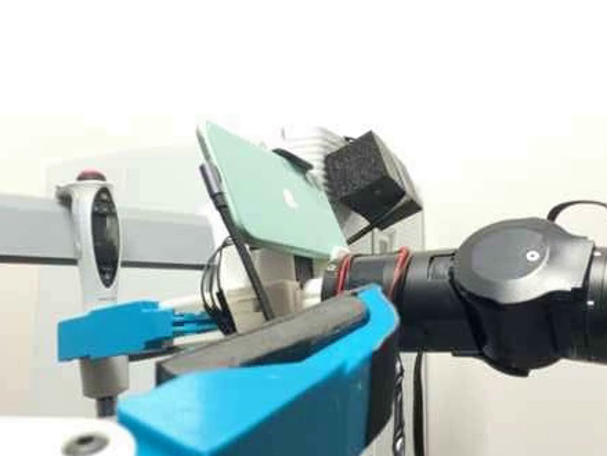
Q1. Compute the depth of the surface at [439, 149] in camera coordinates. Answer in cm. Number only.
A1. 84.9

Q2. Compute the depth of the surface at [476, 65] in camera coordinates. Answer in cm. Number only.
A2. 83.0

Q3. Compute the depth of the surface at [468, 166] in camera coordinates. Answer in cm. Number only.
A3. 82.9

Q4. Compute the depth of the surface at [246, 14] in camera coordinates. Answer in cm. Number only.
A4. 101.6

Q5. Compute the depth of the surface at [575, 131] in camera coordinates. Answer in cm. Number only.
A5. 76.2

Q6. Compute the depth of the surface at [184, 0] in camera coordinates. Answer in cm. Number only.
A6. 107.4

